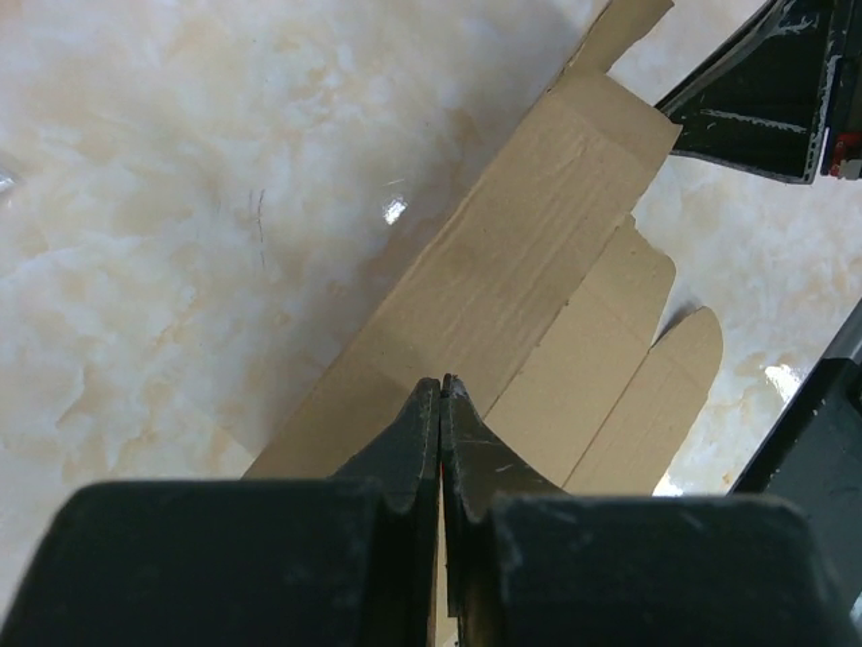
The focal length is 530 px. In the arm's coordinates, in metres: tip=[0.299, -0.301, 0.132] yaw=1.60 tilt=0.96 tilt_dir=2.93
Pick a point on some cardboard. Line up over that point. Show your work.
Cardboard: pixel (480, 297)
Spot straight below the gripper: (370, 376)
Offset right in the picture: about 0.019 m
Offset up in the picture: about 0.029 m
Picture right, in the arm's axes = (cos(yaw), sin(yaw)) = (cos(1.60), sin(1.60)) = (-0.029, 1.000)
Picture up, in the arm's axes = (-sin(yaw), cos(yaw)) = (-1.000, -0.029)
Move = offset right * picture right + offset up * picture up = 0.019 * (-0.029, 1.000) + 0.029 * (-1.000, -0.029) = (-0.030, 0.018) m
New position = tip + move = (0.299, -0.301) + (-0.030, 0.018) = (0.269, -0.283) m
Distance to move = sqrt((-0.030)^2 + 0.018^2) = 0.035 m
Already lined up (within 0.02 m)? 0.035 >= 0.02, so no
